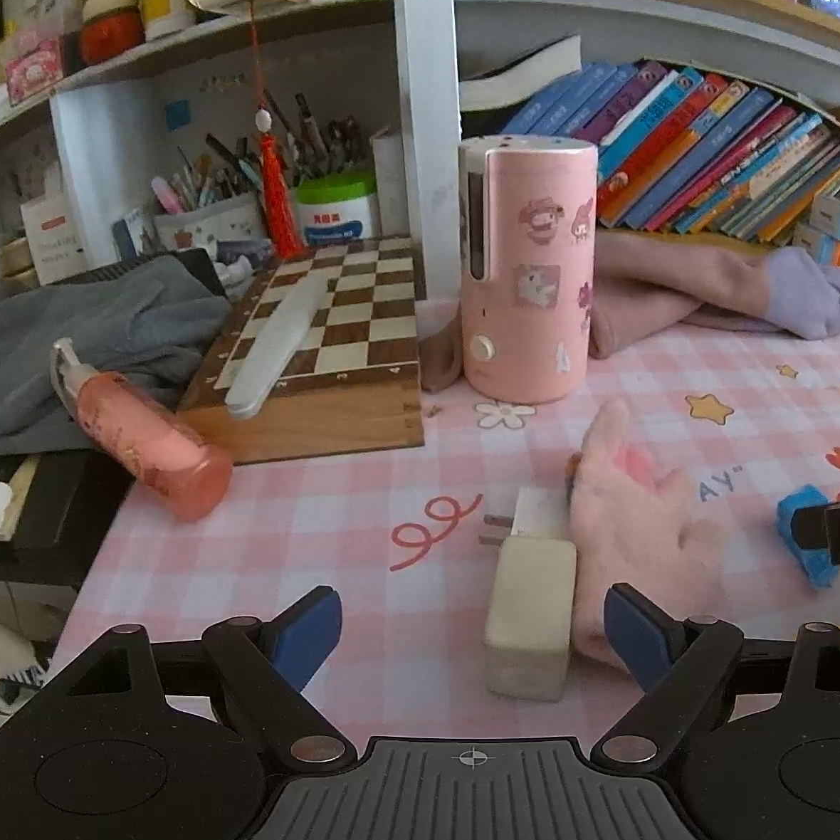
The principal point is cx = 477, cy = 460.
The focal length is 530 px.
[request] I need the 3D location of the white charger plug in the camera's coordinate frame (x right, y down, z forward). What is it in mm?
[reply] (19, 50, 181)
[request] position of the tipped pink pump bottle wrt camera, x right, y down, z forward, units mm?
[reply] (-177, -11, 247)
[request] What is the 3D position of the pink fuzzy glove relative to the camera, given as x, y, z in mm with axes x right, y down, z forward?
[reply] (65, 21, 218)
